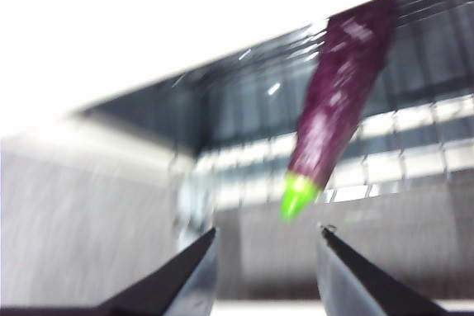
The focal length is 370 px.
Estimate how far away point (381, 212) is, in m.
0.306
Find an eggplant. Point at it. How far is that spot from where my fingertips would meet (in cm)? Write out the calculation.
Where the fingertips would meet: pixel (270, 236), depth ≈ 13.4 cm
Eggplant: pixel (358, 34), depth ≈ 20.7 cm
Ahead = object depth − fingertip depth = 20.7 − 13.4 = 7.3 cm
Right of the fingertips ≈ 4.9 cm
Down from the fingertips ≈ -9.9 cm
Straight-line distance = √(ahead² + right² + down²) = √(7.3² + 4.9² + (-9.9)²) = 13.2 cm
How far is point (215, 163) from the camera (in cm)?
33.1
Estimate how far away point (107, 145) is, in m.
0.264
